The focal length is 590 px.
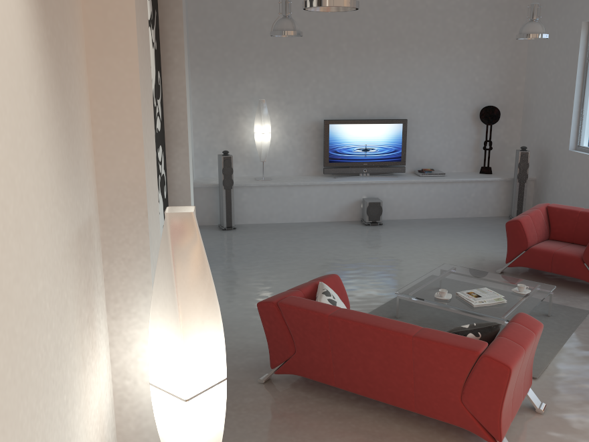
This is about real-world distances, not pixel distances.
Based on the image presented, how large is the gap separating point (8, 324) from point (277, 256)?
617cm

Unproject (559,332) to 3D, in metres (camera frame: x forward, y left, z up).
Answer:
(5.35, -2.41, -1.01)

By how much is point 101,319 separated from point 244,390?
2.15 meters

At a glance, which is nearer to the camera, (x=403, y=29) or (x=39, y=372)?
(x=39, y=372)

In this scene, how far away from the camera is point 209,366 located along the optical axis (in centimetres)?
239

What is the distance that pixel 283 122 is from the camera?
9549mm

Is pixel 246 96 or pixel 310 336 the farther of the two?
pixel 246 96

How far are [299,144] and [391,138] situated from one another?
1.50 metres

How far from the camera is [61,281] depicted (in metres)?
1.93

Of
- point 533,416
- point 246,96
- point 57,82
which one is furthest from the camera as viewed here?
point 246,96

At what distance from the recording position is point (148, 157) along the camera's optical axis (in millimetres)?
2600

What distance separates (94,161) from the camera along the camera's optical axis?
2437mm

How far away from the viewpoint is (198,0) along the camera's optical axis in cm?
896

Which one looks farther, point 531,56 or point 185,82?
point 531,56

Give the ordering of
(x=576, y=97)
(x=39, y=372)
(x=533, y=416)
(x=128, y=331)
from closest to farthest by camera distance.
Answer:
(x=39, y=372)
(x=128, y=331)
(x=533, y=416)
(x=576, y=97)

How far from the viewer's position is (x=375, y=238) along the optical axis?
8.46 metres

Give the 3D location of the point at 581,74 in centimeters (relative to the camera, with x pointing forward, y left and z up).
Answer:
(835, -410, 210)

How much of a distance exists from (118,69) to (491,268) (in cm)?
578

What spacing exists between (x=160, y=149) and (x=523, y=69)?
7.20 meters

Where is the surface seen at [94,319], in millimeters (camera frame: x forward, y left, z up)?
(2367, 790, -387)

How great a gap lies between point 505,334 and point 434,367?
502 millimetres

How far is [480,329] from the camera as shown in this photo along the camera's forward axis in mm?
3795

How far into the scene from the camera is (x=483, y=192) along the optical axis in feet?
31.4
